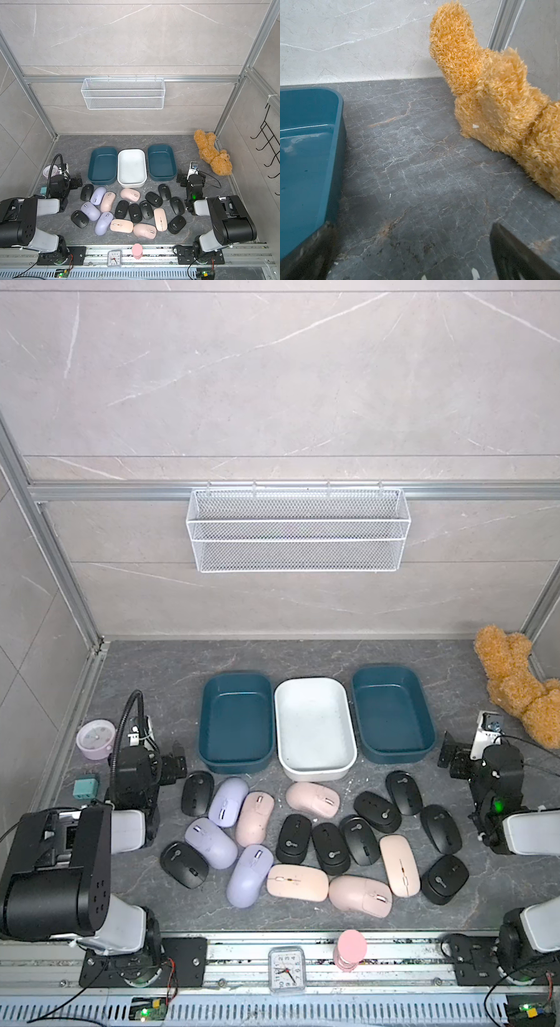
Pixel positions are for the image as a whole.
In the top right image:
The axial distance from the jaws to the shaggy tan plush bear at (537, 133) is 9.7 centimetres.
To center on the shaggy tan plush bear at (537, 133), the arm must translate right.
